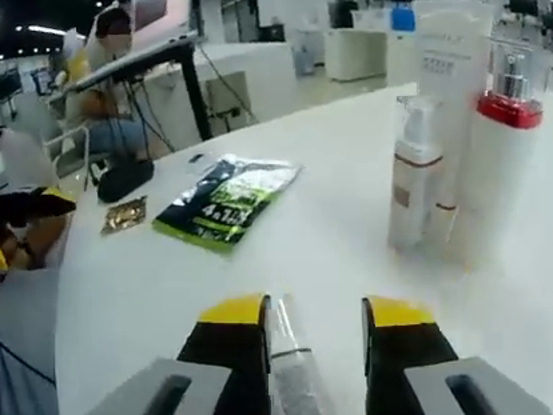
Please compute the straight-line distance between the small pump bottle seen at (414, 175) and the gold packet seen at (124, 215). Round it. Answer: The distance is about 33 centimeters.
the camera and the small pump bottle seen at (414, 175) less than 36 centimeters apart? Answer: Yes.
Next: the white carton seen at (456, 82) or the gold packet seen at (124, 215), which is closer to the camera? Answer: The white carton is in front.
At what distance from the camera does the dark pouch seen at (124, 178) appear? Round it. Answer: Approximately 37 centimeters.
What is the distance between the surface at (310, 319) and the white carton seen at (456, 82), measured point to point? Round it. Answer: 18 centimeters or so.
